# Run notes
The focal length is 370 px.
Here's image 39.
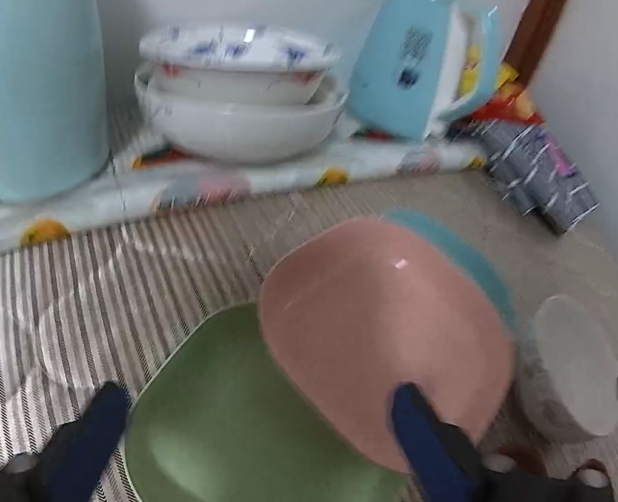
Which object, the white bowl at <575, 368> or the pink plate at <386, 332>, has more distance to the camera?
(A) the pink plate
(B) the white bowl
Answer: (B) the white bowl
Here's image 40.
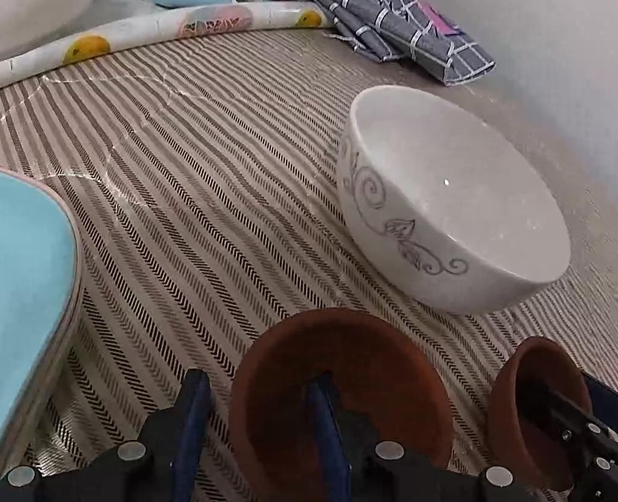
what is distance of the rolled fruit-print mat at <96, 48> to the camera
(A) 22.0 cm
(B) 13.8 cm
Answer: (A) 22.0 cm
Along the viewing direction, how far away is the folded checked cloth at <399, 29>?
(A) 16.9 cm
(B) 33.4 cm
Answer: (B) 33.4 cm
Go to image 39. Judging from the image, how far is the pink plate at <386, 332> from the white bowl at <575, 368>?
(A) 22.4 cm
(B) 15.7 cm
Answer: (A) 22.4 cm
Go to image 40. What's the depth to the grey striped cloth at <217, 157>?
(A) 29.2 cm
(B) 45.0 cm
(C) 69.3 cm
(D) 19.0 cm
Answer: (D) 19.0 cm
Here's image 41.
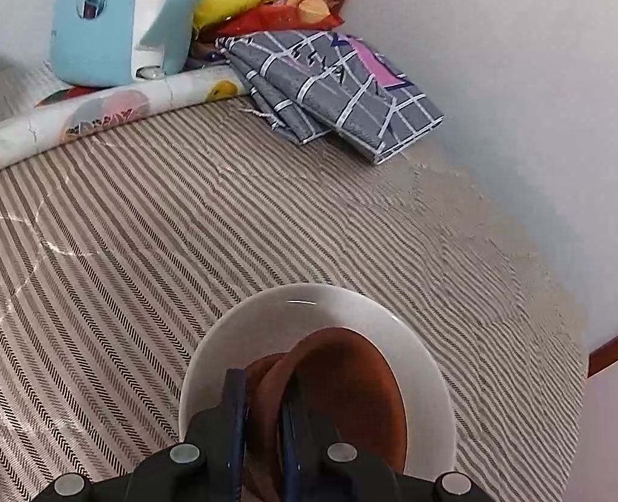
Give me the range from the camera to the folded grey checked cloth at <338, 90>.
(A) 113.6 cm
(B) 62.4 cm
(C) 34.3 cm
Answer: (C) 34.3 cm
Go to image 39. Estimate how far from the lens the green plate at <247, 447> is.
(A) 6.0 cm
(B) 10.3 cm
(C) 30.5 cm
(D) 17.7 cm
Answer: (D) 17.7 cm
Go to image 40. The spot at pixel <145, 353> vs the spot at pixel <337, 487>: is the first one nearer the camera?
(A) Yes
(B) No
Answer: (B) No
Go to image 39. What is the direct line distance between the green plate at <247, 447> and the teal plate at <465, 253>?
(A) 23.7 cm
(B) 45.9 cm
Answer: (A) 23.7 cm
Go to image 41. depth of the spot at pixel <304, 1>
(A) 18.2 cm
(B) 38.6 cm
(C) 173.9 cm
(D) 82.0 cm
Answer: (B) 38.6 cm
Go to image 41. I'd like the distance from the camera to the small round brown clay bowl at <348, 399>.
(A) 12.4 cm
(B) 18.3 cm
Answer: (A) 12.4 cm
